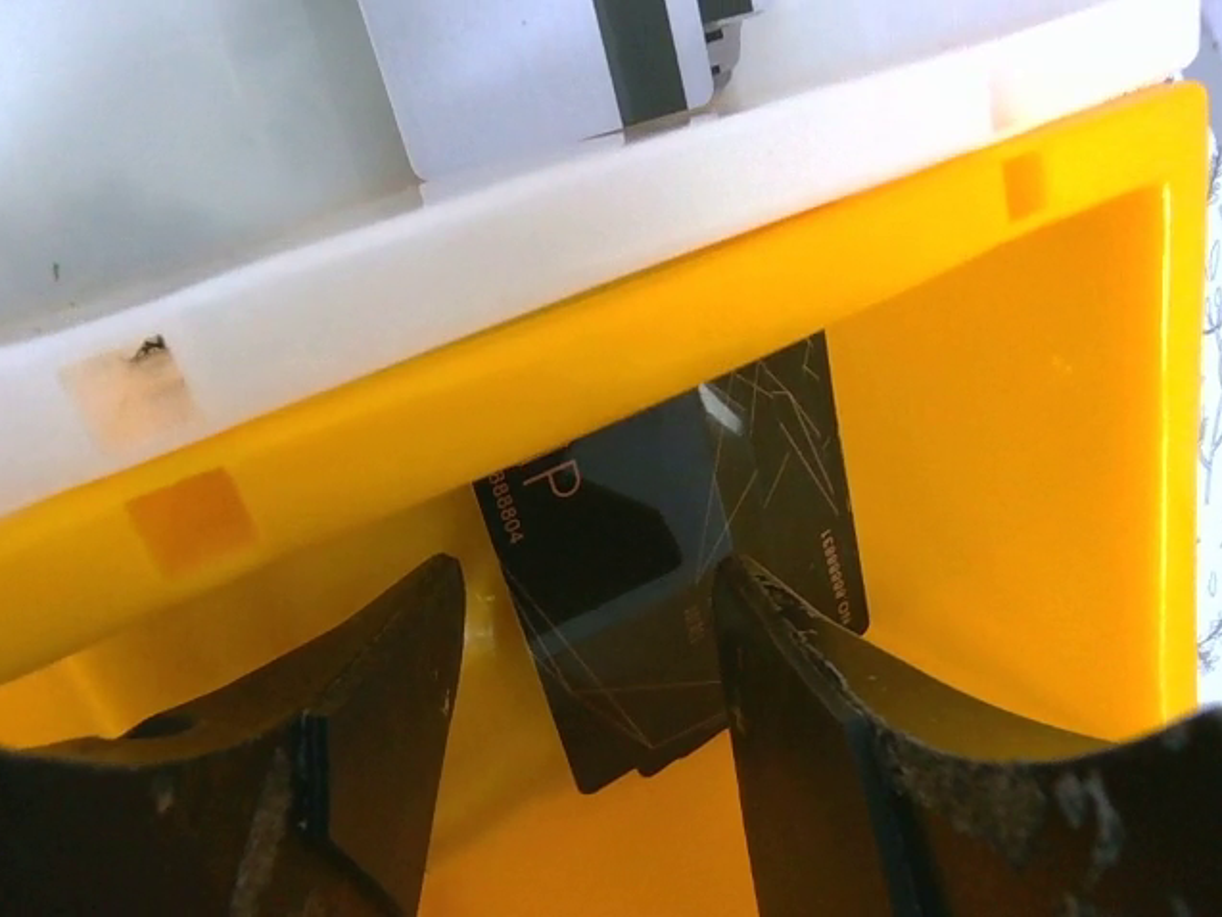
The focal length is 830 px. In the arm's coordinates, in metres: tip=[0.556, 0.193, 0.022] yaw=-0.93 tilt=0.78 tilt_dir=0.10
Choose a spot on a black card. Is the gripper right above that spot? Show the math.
Black card: at (635, 553)
Where the gripper would land: (576, 561)
Gap right in the image ≈ 0.013 m
Gap up in the image ≈ -0.001 m
Image right, in the arm's axes = (cos(yaw), sin(yaw)) = (cos(-0.93), sin(-0.93)) = (0.598, -0.802)
Image up, in the arm's axes = (-sin(yaw), cos(yaw)) = (0.802, 0.598)
Move = gap right · image right + gap up · image up = 0.013 · (0.598, -0.802) + (-0.001) · (0.802, 0.598) = (0.007, -0.011) m
Target = tip + move = (0.556, 0.193) + (0.007, -0.011) = (0.563, 0.182) m
Distance to move = √(0.007² + (-0.011)²) = 0.013 m
Lined up (within 0.02 m)? 0.013 < 0.02, so yes
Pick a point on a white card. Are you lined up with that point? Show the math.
White card: at (518, 66)
Where the gripper would land: (576, 561)
Gap right in the image ≈ -0.005 m
Gap up in the image ≈ 0.086 m
Image right, in the arm's axes = (cos(yaw), sin(yaw)) = (cos(-0.93), sin(-0.93)) = (0.598, -0.802)
Image up, in the arm's axes = (-sin(yaw), cos(yaw)) = (0.802, 0.598)
Move = gap right · image right + gap up · image up = -0.005 · (0.598, -0.802) + 0.086 · (0.802, 0.598) = (0.066, 0.055) m
Target = tip + move = (0.556, 0.193) + (0.066, 0.055) = (0.622, 0.248) m
Distance to move = √(0.066² + 0.055²) = 0.086 m
Lined up (within 0.02 m)? 0.086 ≥ 0.02, so no
